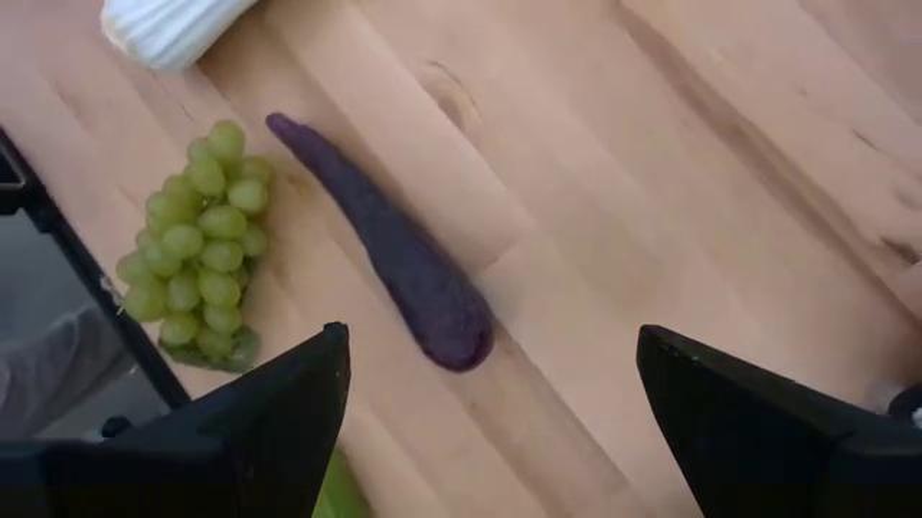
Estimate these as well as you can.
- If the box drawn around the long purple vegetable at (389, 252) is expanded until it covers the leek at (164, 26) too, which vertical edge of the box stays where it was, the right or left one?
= right
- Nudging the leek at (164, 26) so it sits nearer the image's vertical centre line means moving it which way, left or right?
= right
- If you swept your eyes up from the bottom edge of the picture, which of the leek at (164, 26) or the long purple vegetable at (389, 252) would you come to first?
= the long purple vegetable
